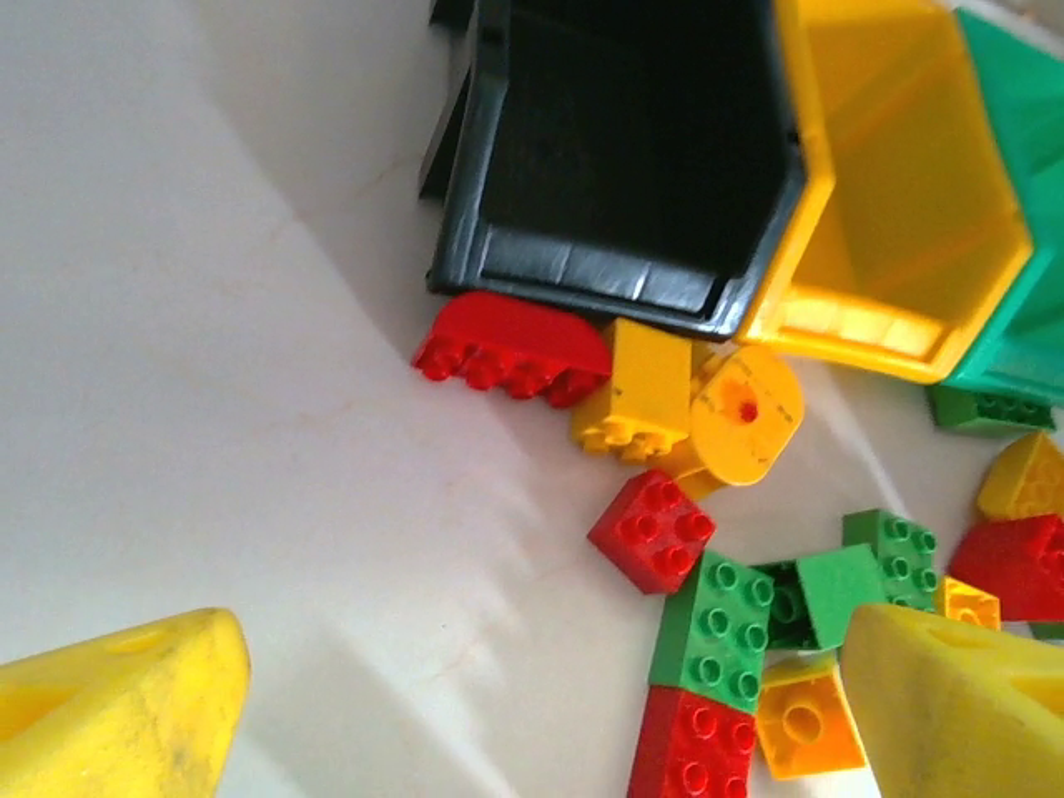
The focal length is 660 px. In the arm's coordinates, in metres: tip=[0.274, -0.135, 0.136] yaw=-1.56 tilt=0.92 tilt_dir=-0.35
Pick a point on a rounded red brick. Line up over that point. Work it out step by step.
Rounded red brick: at (509, 349)
Going straight down, the gripper lands at: (373, 655)
Offset right in the image ≈ 0.030 m
Offset up in the image ≈ 0.092 m
Image right, in the arm's axes = (cos(yaw), sin(yaw)) = (cos(-1.56), sin(-1.56)) = (0.011, -1.000)
Image up, in the arm's axes = (-sin(yaw), cos(yaw)) = (1.000, 0.011)
Move = offset right · image right + offset up · image up = 0.030 · (0.011, -1.000) + 0.092 · (1.000, 0.011) = (0.092, -0.029) m
Target = tip + move = (0.274, -0.135) + (0.092, -0.029) = (0.366, -0.164) m
Distance to move = √(0.092² + (-0.029)²) = 0.096 m
Lined up before the move (within 0.02 m)? 0.096 ≥ 0.02, so no
